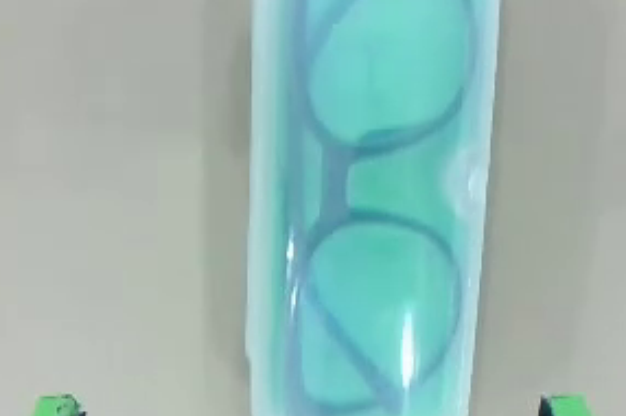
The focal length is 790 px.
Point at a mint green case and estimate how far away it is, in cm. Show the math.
Pixel: (368, 167)
Edges: (248, 160), (488, 174)
Size in pixels = √((488 − 248)² + (174 − 160)²) = 240 px
True size ≈ 6.5 cm
Distance = focal length × true size ÷ size in pixels = 790 × 6.5 ÷ 240 = 21.4 cm
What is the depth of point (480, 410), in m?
0.238
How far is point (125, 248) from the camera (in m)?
0.224
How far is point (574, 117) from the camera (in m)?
0.220
